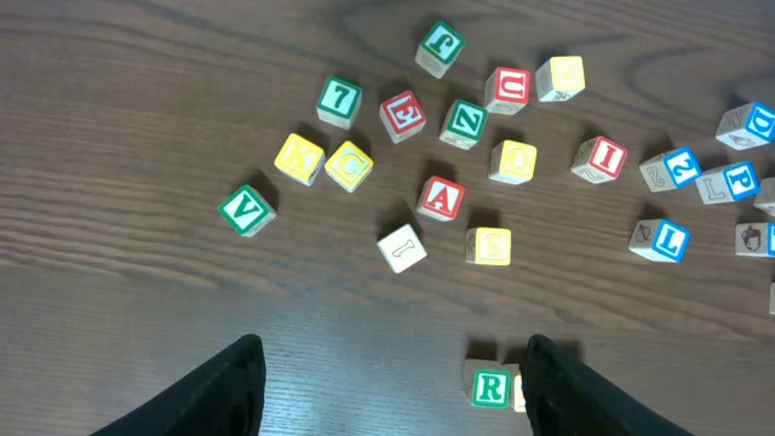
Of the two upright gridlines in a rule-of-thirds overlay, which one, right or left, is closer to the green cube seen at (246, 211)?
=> Left.
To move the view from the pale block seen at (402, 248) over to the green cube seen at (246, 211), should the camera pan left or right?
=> Left.
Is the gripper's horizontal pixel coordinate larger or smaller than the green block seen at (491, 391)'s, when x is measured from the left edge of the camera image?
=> Smaller.
